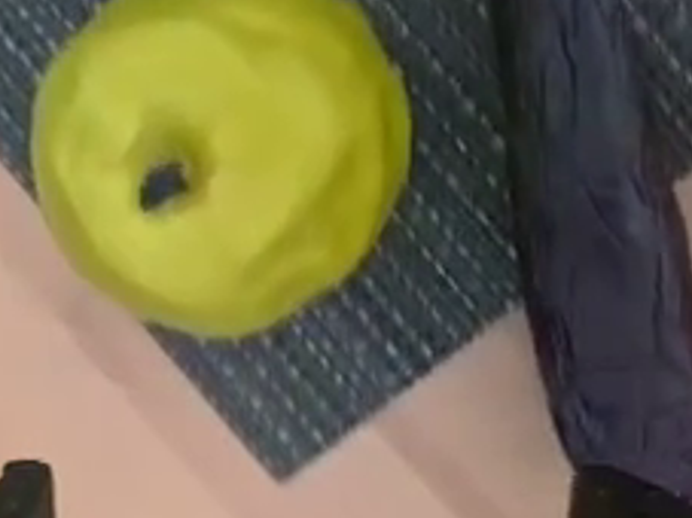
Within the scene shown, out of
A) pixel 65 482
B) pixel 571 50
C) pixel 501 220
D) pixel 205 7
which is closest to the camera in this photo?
pixel 205 7

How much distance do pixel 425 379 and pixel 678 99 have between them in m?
0.082

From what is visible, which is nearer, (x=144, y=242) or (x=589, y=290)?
(x=144, y=242)

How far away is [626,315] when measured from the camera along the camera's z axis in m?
0.194

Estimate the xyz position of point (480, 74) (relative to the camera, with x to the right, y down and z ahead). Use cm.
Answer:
(2.8, -3.9, 22.1)

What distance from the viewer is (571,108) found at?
193 millimetres

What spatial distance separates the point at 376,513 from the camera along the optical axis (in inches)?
9.70

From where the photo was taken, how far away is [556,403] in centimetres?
20.5

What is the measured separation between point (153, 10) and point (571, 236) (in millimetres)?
89

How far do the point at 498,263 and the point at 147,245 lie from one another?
90 millimetres

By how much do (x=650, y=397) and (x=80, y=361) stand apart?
0.138 meters

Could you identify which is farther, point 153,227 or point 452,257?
point 452,257

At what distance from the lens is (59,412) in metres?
0.255

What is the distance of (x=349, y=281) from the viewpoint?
0.235m

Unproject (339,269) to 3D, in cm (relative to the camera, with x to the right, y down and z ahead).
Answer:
(-0.2, 0.2, 18.8)

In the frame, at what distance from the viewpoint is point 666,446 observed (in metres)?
0.199

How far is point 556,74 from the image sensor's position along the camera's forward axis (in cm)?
19.3

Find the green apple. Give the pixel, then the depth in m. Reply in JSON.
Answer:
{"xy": [217, 141], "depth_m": 0.166}
